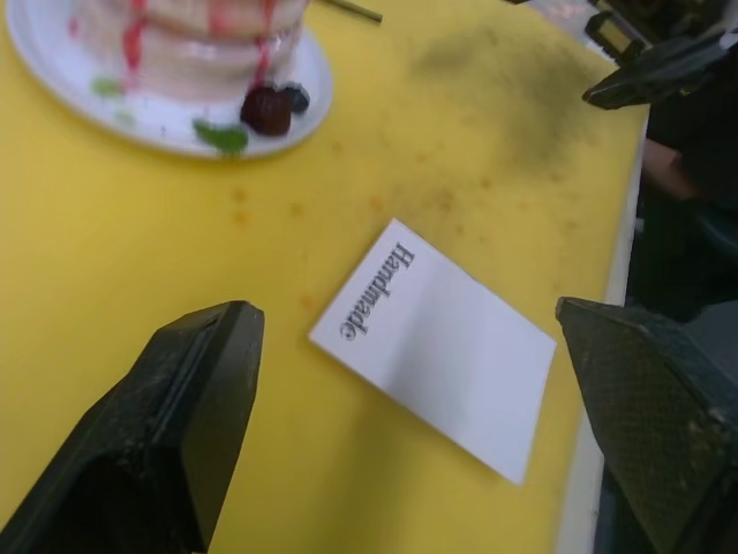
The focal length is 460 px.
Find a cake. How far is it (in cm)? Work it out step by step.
Location: (182, 49)
Opposite edges: (91, 50), (293, 50)
Apparent size = 293 - 91 = 202 px
True size ≈ 6.8 cm
Depth = focal length · true size / apparent size = 460 · 6.8 / 202 = 15.5 cm
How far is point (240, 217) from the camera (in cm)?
16.0
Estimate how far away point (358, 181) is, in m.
0.195
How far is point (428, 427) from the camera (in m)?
0.145
